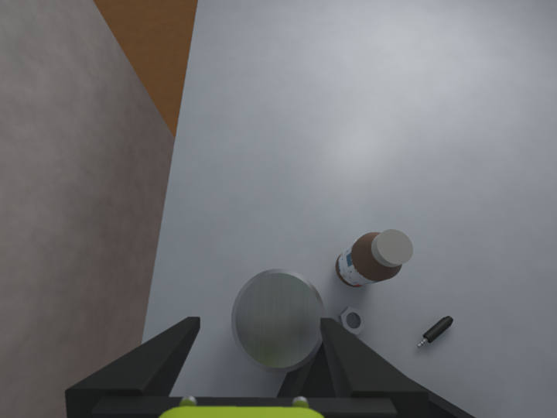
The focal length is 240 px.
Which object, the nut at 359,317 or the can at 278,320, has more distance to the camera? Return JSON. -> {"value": "nut"}
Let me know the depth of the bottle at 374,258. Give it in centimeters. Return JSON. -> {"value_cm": 21.2}
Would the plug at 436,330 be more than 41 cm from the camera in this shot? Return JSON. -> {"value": false}
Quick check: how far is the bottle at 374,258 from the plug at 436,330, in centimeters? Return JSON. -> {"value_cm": 14.5}
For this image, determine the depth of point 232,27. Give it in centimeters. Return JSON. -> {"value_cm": 49.1}
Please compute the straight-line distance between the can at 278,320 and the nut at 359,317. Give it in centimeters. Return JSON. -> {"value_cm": 13.7}
